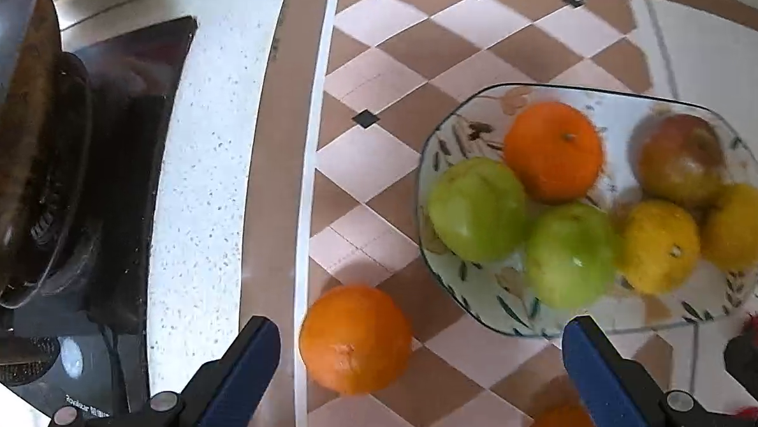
Question: the green apple at pixel (478, 201) how wide
Answer in a sentence.
Answer: Side to side, the width of the green apple at pixel (478, 201) is about 5.0 cm.

Question: Of the whole patterned plate at pixel (496, 293) and the green apple at pixel (478, 201), which sits deeper in the scene? Answer in a sentence.
Answer: Of the two, the whole patterned plate at pixel (496, 293) and the green apple at pixel (478, 201), the farther is the whole patterned plate.

Question: what is distance of the bright orange at pixel (354, 336) to the camera
Answer in a sentence.
Answer: The depth of the bright orange at pixel (354, 336) is 19.3 cm.

Question: What's the straight distance from the whole patterned plate at pixel (496, 293) over to the bright orange at pixel (354, 336)? Answer in a sentence.
Answer: The segment joining the whole patterned plate at pixel (496, 293) and the bright orange at pixel (354, 336) has a length of 8.9 cm.

